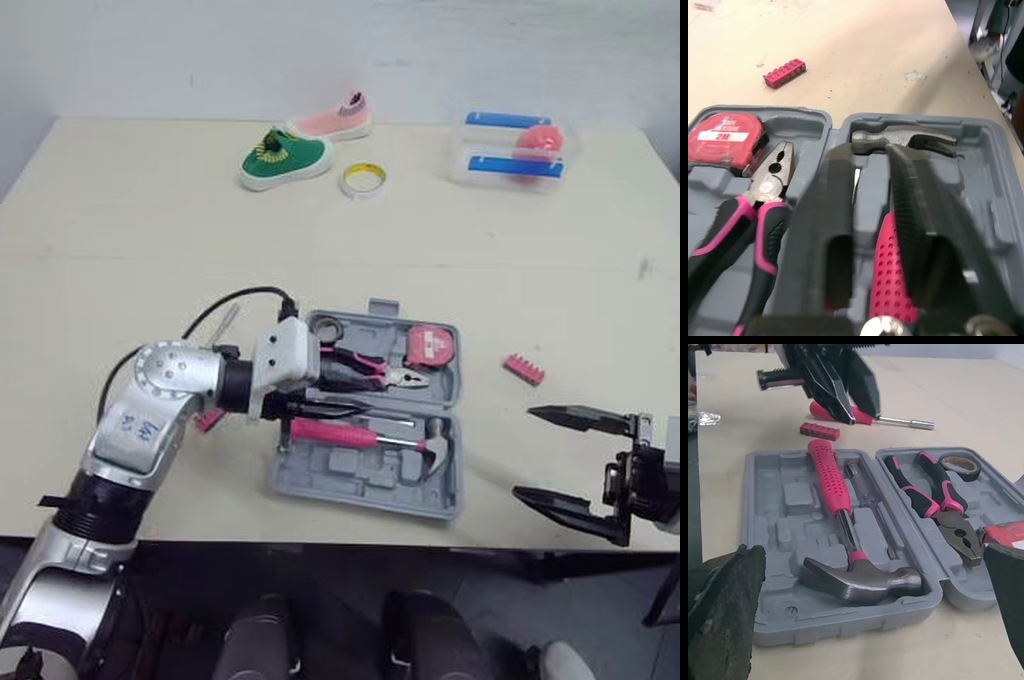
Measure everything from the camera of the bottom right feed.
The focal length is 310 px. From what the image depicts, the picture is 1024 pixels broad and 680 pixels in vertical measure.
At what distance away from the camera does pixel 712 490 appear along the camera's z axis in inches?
10.87

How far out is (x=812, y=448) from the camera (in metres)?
0.302

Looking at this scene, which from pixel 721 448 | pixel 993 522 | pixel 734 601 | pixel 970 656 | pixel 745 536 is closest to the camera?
pixel 734 601

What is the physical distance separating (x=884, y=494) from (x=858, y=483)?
3.4 cm

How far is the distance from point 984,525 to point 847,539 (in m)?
0.118

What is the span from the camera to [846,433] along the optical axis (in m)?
0.399

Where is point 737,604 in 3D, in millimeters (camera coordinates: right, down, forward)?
(-28, 22, 73)

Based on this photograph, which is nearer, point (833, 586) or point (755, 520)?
point (833, 586)

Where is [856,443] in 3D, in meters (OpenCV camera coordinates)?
(0.001, -0.082, 0.381)

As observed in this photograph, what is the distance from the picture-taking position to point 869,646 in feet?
0.586

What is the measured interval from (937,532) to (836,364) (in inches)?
6.12

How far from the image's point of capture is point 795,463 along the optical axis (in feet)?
1.004

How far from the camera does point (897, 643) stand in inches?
7.16

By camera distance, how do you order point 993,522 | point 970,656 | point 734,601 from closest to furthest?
point 734,601
point 970,656
point 993,522

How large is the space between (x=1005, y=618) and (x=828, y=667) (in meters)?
0.111

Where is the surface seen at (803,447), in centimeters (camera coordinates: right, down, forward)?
(-6.0, -7.4, 36.0)

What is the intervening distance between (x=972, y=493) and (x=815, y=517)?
0.479 feet

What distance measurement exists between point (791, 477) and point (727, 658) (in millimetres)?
238

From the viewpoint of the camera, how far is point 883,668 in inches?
6.67

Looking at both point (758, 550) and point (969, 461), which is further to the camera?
point (969, 461)

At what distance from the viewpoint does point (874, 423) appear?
438mm

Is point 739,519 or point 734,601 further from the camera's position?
point 739,519

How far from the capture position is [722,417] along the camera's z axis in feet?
1.319
